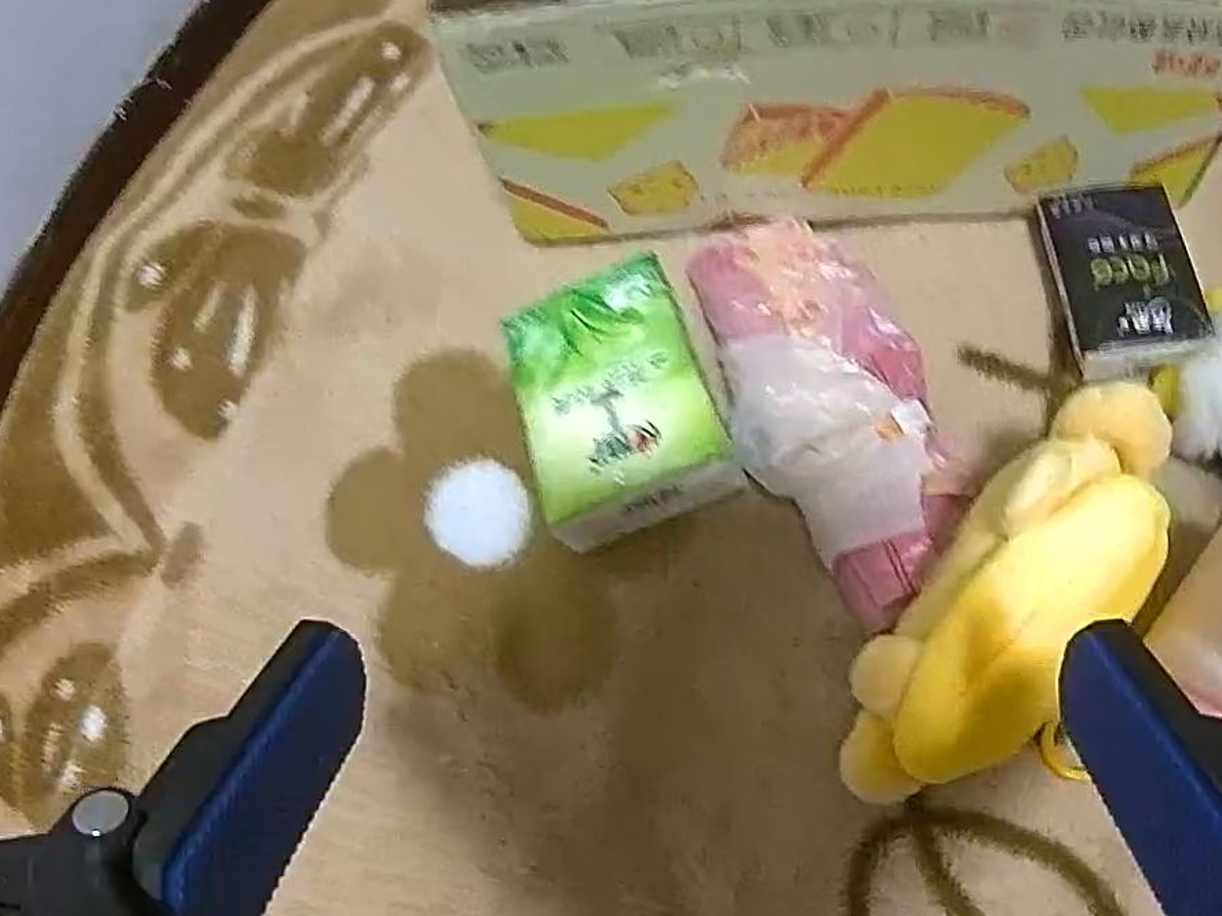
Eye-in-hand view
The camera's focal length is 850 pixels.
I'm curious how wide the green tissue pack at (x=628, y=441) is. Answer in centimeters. About 5.1 centimeters.
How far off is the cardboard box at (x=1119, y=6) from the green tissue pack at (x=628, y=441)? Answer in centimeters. About 17.4 centimeters.
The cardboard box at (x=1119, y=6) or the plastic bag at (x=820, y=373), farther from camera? The plastic bag.
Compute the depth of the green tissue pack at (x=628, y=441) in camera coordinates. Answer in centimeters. About 22.3 centimeters.
